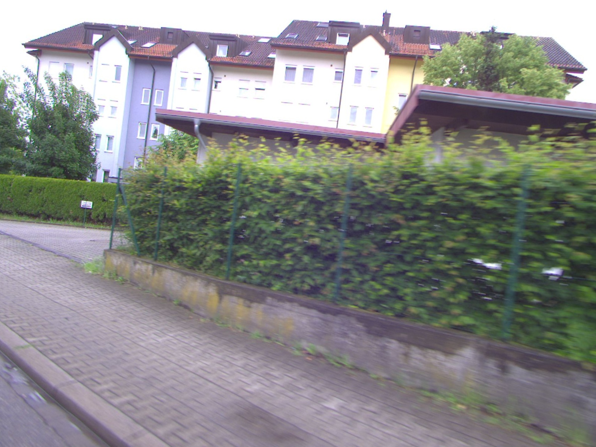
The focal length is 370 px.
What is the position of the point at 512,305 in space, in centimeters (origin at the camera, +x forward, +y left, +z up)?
(317, -192, -71)

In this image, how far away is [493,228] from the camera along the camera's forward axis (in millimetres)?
3538

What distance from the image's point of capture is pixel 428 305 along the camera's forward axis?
3.81m

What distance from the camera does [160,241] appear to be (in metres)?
6.73

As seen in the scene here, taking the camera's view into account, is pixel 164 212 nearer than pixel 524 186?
No

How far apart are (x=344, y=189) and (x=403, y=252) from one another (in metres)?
1.00

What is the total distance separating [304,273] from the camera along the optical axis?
15.8 ft

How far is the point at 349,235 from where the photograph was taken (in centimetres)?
496

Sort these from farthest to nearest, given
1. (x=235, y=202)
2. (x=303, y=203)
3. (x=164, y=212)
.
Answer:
1. (x=164, y=212)
2. (x=235, y=202)
3. (x=303, y=203)

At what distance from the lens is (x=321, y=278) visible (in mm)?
4598

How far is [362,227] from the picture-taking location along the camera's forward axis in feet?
14.5

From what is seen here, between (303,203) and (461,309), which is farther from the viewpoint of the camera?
(303,203)

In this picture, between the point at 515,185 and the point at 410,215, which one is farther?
the point at 410,215

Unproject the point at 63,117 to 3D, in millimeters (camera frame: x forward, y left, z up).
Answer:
(25893, 15708, 6851)

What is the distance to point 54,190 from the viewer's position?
1812cm

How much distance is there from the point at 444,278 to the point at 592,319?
4.28ft

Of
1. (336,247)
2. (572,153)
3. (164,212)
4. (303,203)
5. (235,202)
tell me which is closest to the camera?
(572,153)

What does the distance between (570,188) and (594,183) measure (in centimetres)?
18

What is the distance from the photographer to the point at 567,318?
3.17m

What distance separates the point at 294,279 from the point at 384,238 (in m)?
1.33

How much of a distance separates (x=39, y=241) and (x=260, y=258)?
956 cm

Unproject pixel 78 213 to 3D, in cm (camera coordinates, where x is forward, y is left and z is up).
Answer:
(1811, 1040, 44)

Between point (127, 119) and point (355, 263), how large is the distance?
32673mm
